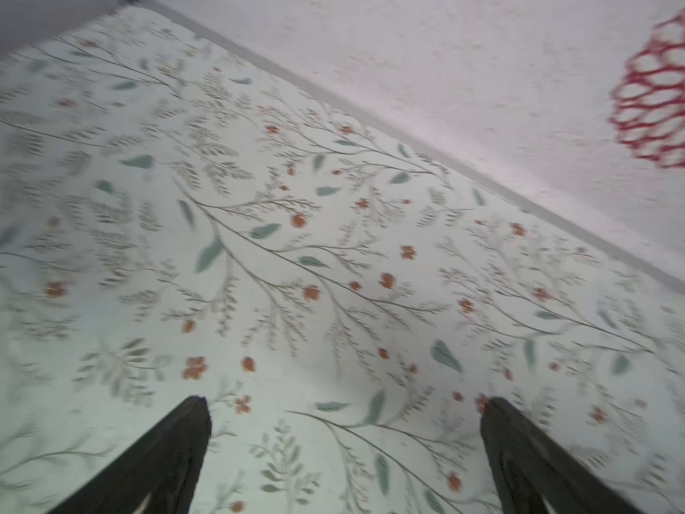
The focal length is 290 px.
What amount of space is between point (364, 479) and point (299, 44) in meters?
0.47

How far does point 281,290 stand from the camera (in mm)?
260

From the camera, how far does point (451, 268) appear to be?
0.30m

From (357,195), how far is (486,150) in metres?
0.20

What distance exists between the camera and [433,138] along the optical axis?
0.39 metres

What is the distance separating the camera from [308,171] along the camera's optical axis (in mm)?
327

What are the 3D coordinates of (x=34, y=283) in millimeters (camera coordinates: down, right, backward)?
(20, -246, -233)

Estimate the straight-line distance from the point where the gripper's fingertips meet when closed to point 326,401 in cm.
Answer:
14.3

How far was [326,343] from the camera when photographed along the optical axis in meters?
0.25

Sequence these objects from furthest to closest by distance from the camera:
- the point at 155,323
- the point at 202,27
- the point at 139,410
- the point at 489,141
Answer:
the point at 202,27 → the point at 489,141 → the point at 155,323 → the point at 139,410

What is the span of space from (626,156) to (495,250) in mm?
175

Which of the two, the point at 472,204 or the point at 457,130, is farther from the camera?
the point at 457,130

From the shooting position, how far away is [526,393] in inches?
9.92

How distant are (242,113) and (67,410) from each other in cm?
31.0

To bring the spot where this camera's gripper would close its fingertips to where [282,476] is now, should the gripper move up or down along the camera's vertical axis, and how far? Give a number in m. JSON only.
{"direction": "down", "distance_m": 0.093}

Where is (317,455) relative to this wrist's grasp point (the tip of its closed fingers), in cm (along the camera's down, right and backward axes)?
(8.6, -1.8, -11.5)

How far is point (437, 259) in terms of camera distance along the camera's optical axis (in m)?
0.30

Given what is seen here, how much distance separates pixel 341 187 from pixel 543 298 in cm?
24.1

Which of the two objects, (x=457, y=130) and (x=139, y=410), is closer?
(x=139, y=410)

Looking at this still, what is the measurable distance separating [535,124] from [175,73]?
44.9cm

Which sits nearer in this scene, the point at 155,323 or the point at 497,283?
the point at 155,323

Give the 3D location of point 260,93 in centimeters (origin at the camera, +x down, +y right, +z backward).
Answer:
(-20.2, -10.7, -37.4)

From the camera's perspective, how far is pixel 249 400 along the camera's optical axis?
0.720 ft

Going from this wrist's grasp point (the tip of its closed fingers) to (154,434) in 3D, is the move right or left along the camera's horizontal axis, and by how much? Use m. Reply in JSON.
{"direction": "left", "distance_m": 0.049}

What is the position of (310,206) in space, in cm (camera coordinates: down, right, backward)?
(-5.1, -3.4, -30.6)

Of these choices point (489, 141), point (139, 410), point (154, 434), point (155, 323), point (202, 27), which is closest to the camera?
point (154, 434)

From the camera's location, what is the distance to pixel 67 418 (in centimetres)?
19.9
